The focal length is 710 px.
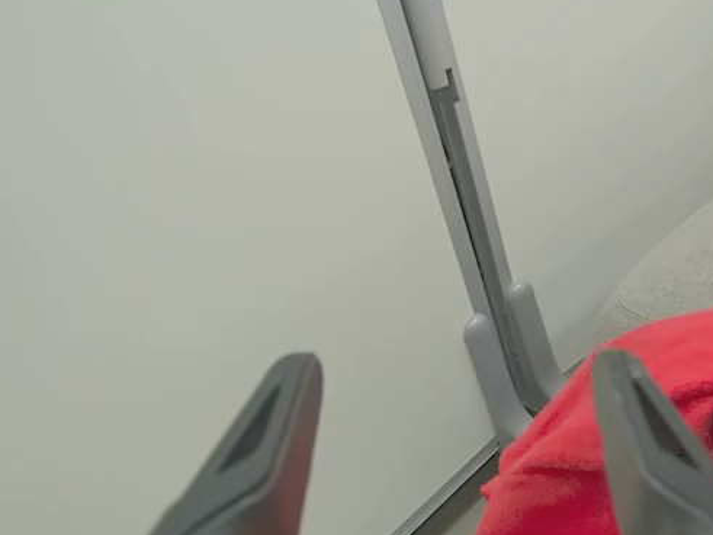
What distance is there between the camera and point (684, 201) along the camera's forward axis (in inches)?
39.40

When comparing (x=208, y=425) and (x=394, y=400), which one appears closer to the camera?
(x=208, y=425)

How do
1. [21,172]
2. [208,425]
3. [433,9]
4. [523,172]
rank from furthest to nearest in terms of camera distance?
[523,172] → [433,9] → [208,425] → [21,172]

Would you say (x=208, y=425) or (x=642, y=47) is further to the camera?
(x=642, y=47)

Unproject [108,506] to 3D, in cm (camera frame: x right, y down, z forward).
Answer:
(-19.6, 19.2, 59.1)

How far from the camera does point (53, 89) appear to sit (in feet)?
1.765

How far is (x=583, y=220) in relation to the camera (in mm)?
882

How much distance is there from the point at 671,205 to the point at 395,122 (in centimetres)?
50.9

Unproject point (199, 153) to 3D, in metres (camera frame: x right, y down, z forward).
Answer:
(-0.121, -0.090, 0.600)

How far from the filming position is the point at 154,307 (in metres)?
0.594

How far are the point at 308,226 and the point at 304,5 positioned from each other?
0.188m

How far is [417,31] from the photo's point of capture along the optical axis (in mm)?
709

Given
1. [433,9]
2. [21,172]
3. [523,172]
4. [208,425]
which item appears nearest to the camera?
[21,172]

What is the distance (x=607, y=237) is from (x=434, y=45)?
0.368m

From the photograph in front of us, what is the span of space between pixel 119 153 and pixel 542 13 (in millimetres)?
484

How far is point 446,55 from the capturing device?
726 millimetres

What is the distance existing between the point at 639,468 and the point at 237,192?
1.868 feet

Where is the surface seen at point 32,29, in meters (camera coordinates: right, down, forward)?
(-0.215, -0.160, 0.526)

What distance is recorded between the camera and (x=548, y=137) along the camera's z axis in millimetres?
822

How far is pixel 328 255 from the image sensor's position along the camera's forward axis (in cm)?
67.7

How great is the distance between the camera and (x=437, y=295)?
30.02 inches

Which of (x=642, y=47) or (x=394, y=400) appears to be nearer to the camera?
(x=394, y=400)

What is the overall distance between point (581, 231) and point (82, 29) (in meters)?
0.598
